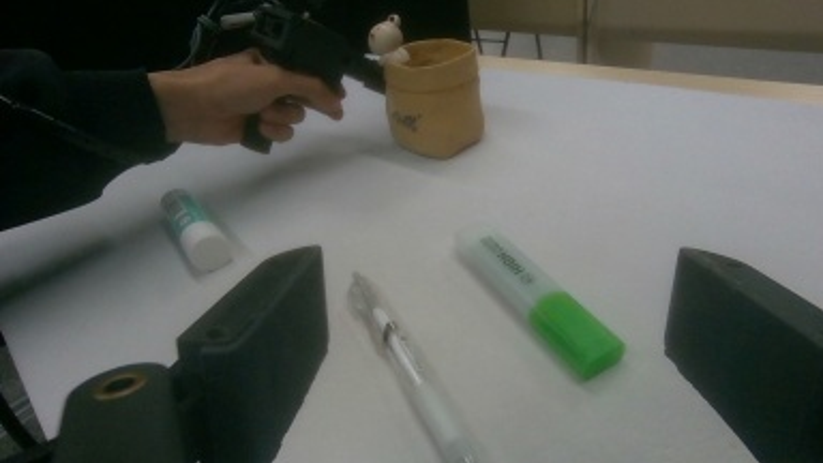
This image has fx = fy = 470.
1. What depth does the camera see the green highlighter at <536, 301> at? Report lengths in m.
0.223 m
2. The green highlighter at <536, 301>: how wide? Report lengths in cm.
2.4 cm
